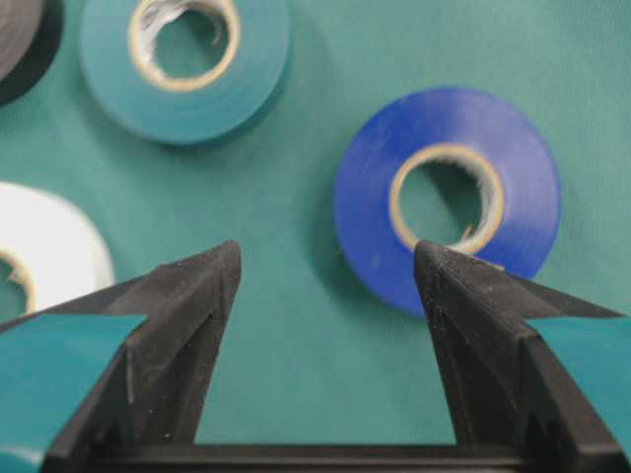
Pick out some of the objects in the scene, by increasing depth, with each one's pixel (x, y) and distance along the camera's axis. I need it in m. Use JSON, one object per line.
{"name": "blue tape roll", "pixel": [491, 139], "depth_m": 0.205}
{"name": "white tape roll", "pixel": [55, 252], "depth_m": 0.211}
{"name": "blue tape roll", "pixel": [117, 70], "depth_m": 0.212}

